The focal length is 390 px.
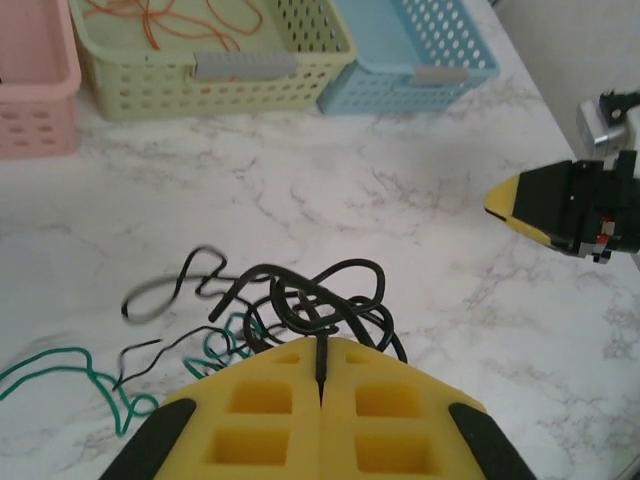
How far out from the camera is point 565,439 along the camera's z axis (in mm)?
383

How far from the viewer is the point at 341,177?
1.269 ft

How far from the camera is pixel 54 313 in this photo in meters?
0.243

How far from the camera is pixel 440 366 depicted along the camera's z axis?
13.89 inches

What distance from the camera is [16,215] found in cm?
25.4

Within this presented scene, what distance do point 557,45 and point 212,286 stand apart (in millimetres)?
725

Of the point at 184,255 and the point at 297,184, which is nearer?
the point at 184,255

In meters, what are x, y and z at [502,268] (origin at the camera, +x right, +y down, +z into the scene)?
(0.208, 0.033, 0.438)

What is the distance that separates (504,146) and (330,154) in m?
0.286

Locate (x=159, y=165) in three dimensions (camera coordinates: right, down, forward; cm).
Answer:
(-12.7, -5.9, 31.0)

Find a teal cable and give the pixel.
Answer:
(61, 368)

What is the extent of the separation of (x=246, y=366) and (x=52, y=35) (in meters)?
0.339

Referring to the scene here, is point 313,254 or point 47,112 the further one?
point 313,254

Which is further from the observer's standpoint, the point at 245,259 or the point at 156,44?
the point at 156,44

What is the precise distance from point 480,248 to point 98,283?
374 mm

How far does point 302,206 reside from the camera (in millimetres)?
354

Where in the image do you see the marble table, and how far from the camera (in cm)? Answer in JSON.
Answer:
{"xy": [420, 209], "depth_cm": 41.8}

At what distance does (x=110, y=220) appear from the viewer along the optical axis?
0.279m

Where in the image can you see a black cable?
[310,290]

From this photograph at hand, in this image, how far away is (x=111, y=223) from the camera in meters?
0.278
